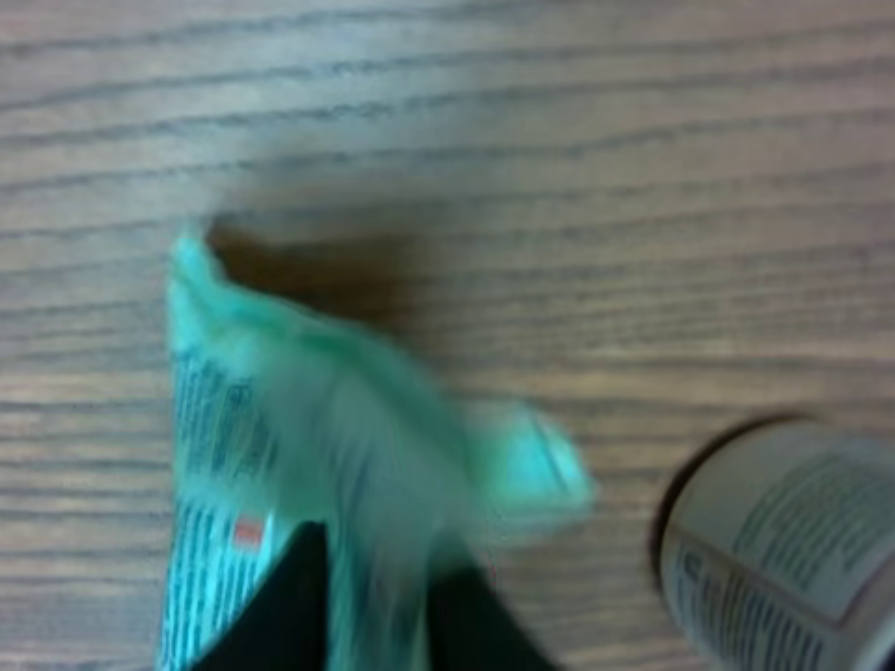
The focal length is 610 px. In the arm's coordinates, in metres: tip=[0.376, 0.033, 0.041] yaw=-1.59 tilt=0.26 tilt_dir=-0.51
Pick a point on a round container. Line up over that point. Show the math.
Round container: pixel (821, 530)
Where the gripper would land: (357, 444)
Offset right in the picture ≈ 0.086 m
Offset up in the picture ≈ -0.006 m
Picture right, in the arm's axes = (cos(yaw), sin(yaw)) = (cos(-1.59), sin(-1.59)) = (-0.019, -1.000)
Picture up, in the arm's axes = (-sin(yaw), cos(yaw)) = (1.000, -0.019)
Move = offset right · picture right + offset up · picture up = 0.086 · (-0.019, -1.000) + (-0.006) · (1.000, -0.019) = (-0.008, -0.086) m
Target = tip + move = (0.376, 0.033) + (-0.008, -0.086) = (0.368, -0.053) m
Length of the move = √((-0.008)² + (-0.086)²) = 0.086 m
Already lined up (within 0.02 m)? 0.086 ≥ 0.02, so no
